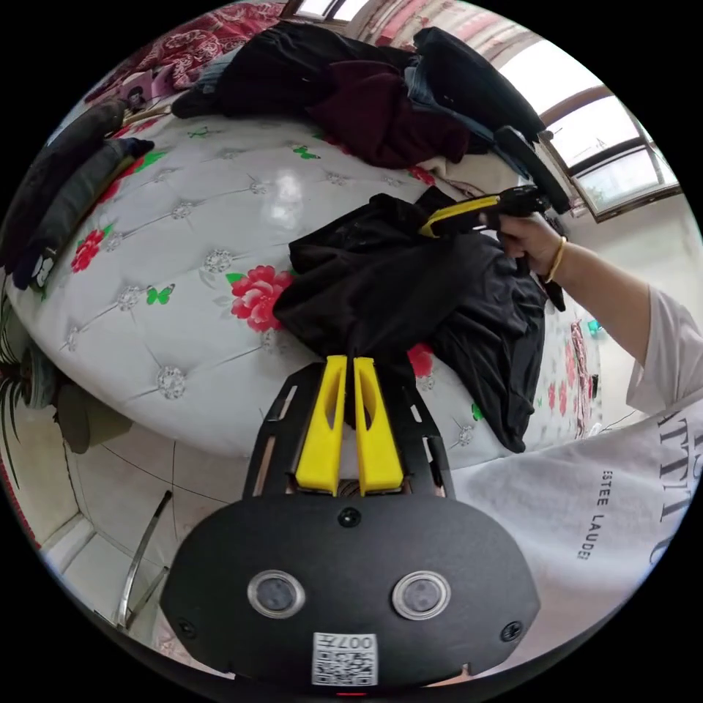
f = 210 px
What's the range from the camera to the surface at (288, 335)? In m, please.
0.258
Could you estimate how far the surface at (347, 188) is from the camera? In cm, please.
32.7
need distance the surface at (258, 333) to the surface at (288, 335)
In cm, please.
3.8
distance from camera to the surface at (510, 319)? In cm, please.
40.4
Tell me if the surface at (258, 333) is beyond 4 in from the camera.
Yes
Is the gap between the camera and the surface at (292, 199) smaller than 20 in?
Yes
